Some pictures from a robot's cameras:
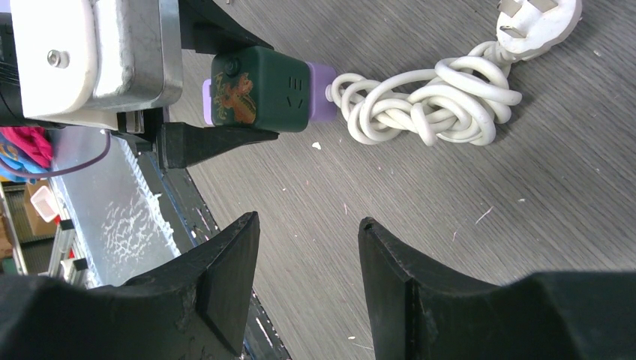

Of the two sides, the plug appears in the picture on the right.
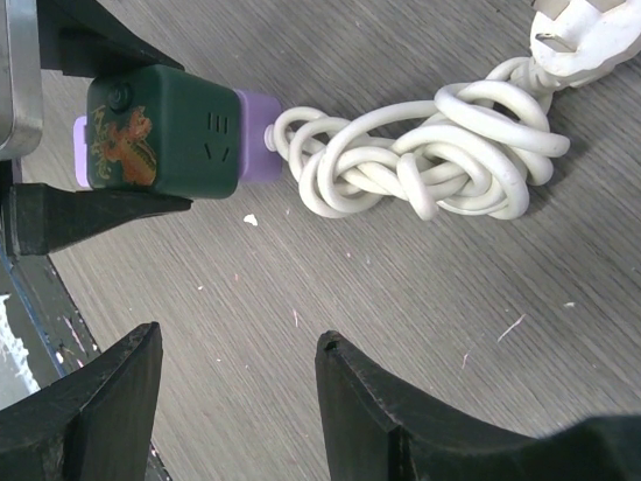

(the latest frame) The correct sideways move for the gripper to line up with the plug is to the right.
